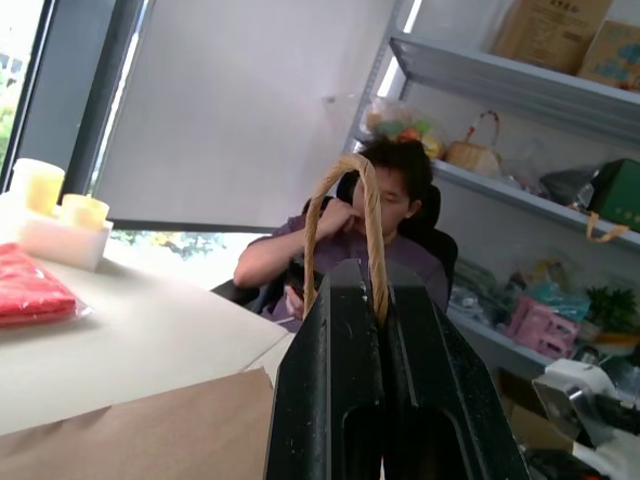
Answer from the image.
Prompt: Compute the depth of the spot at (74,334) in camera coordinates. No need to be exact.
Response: Maybe 17in.

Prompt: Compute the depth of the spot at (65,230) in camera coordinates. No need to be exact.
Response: Maybe 23in.

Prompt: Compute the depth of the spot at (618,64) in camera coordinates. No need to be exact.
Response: Maybe 50in.

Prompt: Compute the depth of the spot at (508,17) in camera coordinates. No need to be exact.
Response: Maybe 57in.

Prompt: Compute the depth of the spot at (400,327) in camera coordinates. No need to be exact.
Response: Maybe 3in.

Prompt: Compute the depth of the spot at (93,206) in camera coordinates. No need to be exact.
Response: Maybe 24in.

